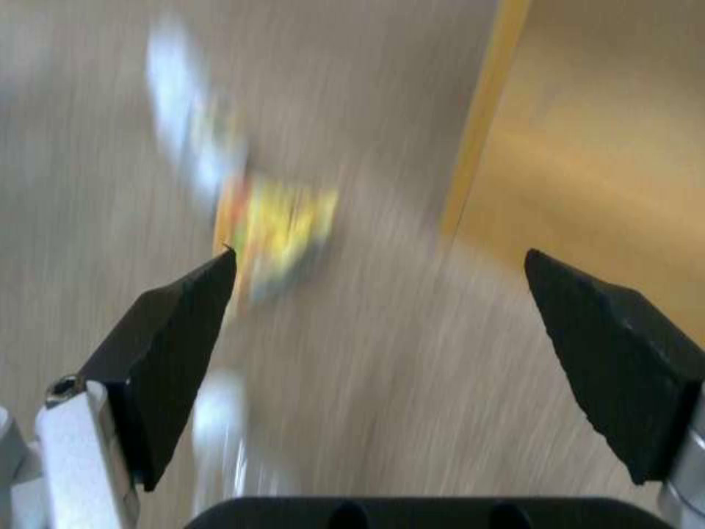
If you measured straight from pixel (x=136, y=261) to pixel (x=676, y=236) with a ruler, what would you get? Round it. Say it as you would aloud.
Fifty-four centimetres.
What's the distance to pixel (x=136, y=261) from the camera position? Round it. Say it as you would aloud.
Thirty-nine centimetres.
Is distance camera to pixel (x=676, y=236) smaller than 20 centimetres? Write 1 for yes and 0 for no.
0
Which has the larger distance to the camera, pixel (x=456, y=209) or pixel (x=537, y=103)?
Pixel (x=537, y=103).
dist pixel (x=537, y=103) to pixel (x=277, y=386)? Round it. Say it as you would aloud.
Thirty-six centimetres.
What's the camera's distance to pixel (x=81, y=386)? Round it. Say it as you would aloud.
Seven centimetres.
